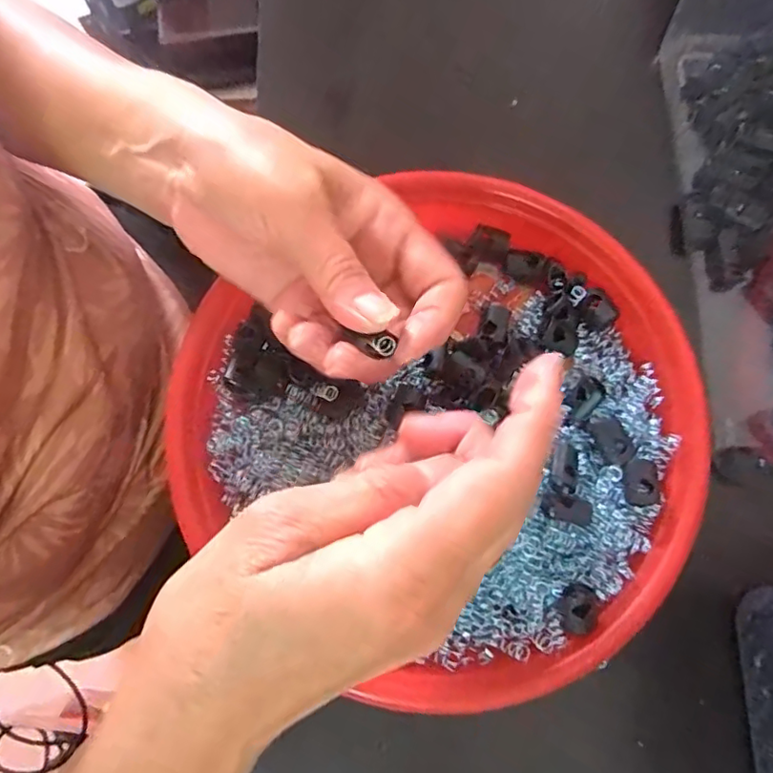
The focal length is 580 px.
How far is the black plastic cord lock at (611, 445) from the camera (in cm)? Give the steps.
Edges: (595, 419), (623, 465)
True span ≈ 2.5 cm
Apparent span = sqrt((623 - 595)^2 + (465 - 419)^2) = 54 px
Distance = focal length * true span / apparent span = 580 * 2.5 / 54 = 26.9 cm
